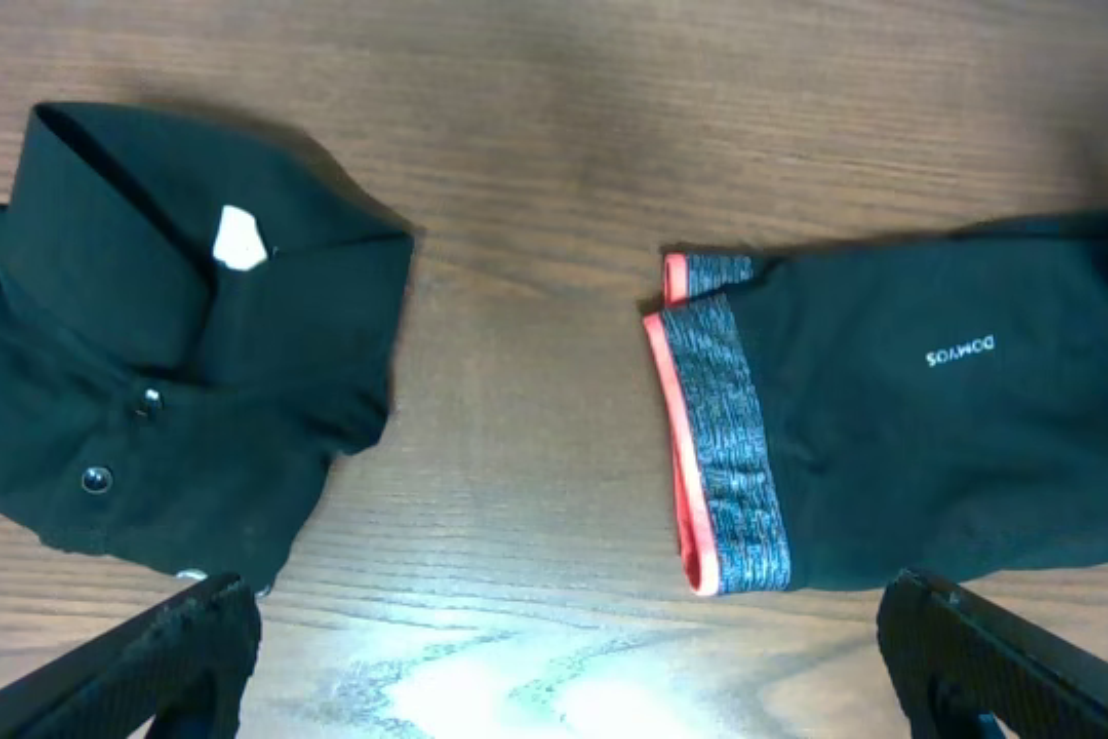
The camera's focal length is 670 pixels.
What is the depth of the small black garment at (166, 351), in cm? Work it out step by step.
Real size: about 20.6 cm
Edges: (74, 551), (262, 143)
Size in the image = sqrt((262 - 74)^2 + (551 - 143)^2) = 449 px
Distance from the camera = focal length * real size / size in the image = 670 * 20.6 / 449 = 30.7 cm
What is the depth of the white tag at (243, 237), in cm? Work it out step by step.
Real size: about 2.9 cm
Edges: (235, 270), (249, 214)
Size in the image = sqrt((249 - 235)^2 + (270 - 214)^2) = 58 px
Distance from the camera = focal length * real size / size in the image = 670 * 2.9 / 58 = 33.5 cm
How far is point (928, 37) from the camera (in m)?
0.419
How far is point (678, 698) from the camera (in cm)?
35.7
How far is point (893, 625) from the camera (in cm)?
9.3
